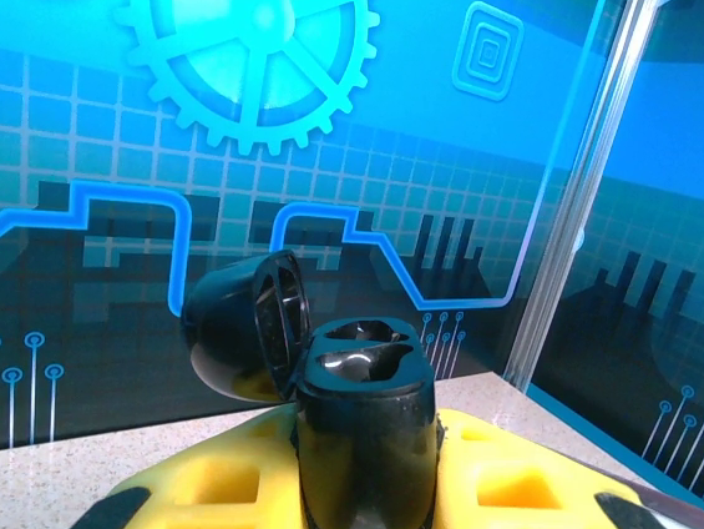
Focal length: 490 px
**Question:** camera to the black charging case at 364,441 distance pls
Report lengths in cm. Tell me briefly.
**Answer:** It's about 6.4 centimeters away.

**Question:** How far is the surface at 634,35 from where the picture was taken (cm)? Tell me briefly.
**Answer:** The camera is 76.9 centimeters from the surface at 634,35.

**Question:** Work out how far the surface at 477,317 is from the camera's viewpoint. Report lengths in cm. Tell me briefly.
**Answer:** 86.5 centimeters, roughly.

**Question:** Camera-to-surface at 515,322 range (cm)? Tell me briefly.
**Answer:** Roughly 92.8 centimeters from the viewpoint.

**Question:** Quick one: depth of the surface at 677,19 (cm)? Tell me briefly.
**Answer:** Roughly 73.5 centimeters from the viewpoint.

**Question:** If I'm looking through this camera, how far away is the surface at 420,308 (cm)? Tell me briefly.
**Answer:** Roughly 78.4 centimeters from the viewpoint.

